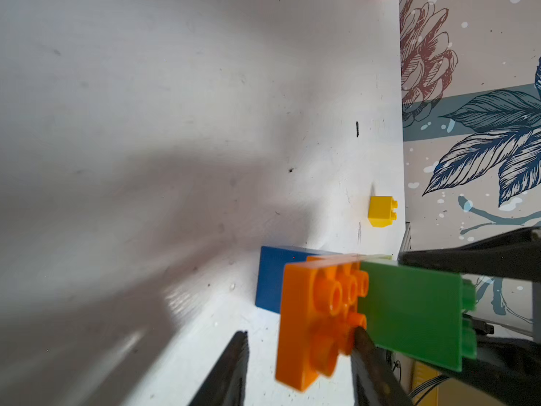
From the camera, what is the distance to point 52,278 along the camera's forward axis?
0.238 ft

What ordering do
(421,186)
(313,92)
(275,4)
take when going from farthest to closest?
1. (421,186)
2. (313,92)
3. (275,4)

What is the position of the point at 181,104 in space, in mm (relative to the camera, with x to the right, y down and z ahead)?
(-33, -35, 98)

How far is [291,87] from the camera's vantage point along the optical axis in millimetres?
160

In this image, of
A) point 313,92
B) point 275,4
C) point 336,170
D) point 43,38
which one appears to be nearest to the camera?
point 43,38

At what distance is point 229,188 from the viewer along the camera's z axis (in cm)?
12.0

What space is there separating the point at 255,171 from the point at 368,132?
0.766 feet

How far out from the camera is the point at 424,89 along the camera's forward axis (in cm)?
54.1

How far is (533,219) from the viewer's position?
19.78 inches

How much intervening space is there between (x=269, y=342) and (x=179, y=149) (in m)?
0.118

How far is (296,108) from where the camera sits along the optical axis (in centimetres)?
16.6

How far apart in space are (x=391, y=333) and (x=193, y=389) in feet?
0.281

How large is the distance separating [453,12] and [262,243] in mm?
641

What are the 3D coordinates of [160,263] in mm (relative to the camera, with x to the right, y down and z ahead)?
(-40, 21, 96)

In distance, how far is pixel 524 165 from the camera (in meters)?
0.481

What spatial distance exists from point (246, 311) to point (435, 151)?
0.636m

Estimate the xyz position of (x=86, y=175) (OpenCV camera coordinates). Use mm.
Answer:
(-52, -7, 76)

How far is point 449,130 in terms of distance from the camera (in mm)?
540

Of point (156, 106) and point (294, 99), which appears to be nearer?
point (156, 106)

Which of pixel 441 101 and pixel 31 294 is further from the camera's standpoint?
pixel 441 101

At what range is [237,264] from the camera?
4.99 inches

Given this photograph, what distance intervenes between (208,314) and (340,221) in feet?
0.527
